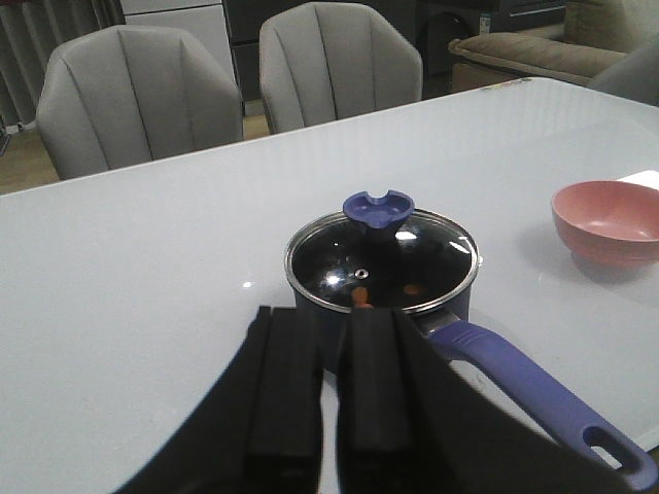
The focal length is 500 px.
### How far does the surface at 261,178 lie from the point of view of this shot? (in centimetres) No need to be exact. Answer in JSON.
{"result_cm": 81}

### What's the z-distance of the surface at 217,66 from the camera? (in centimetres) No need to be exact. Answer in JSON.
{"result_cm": 128}

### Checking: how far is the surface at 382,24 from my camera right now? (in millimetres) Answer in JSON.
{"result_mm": 1380}

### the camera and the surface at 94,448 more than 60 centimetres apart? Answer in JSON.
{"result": false}

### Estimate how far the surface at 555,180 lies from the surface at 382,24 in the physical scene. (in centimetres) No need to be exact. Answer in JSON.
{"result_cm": 84}

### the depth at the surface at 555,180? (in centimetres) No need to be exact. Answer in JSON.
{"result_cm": 72}

